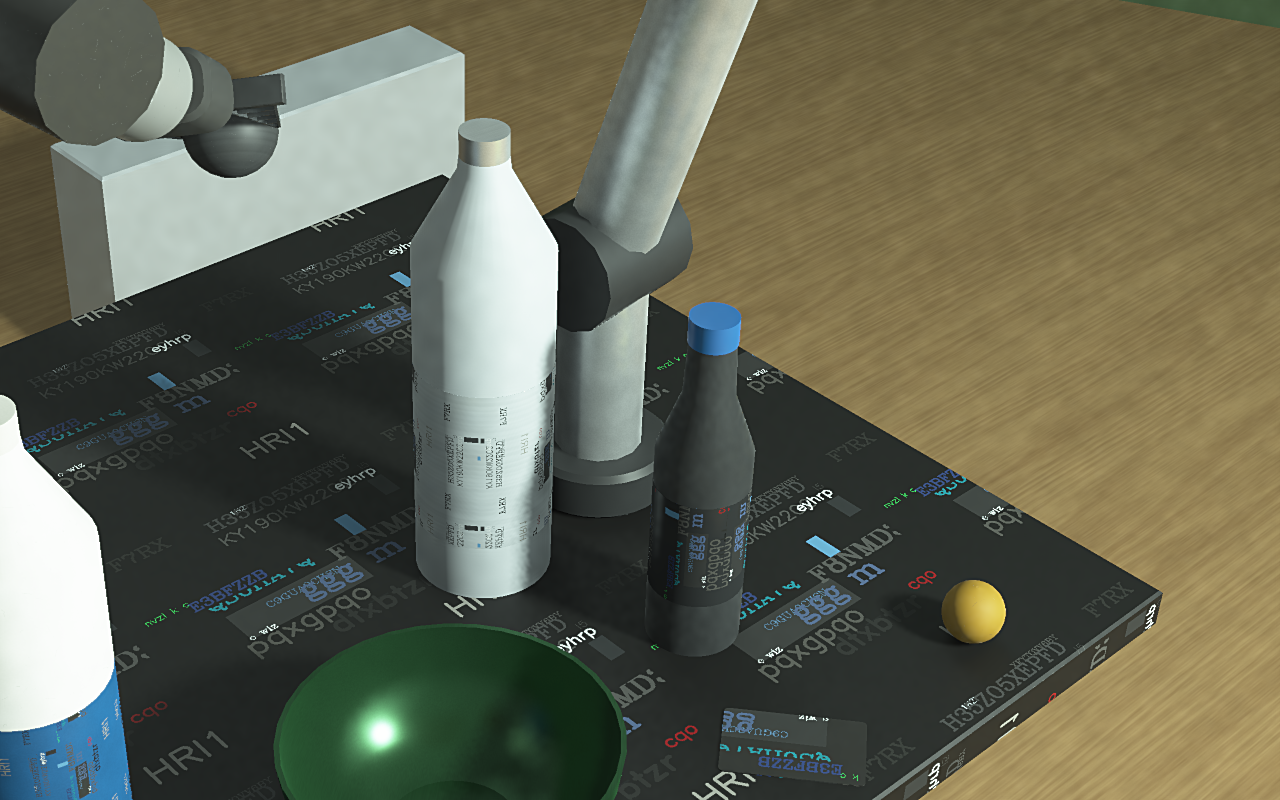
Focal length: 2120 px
Can you tell if the bottle at (701, 497) is more than 0.72 m away from the camera? Answer: Yes
Can you tell if the ball at (973, 611) is more than 0.6 m away from the camera? Answer: Yes
Can you tell if the card at (793, 747) is more than 0.58 m away from the camera? Answer: Yes
Can you tell if the surface at (578, 613) is more than 1 m away from the camera? Answer: Yes
Can you tell if the surface at (657, 502) is more than 0.81 m away from the camera? Answer: Yes
Can you tell if the surface at (507, 577) is more than 0.8 m away from the camera? Answer: Yes
How far into the scene is the surface at (782, 749), counting from the camera? Answer: 1.25 m
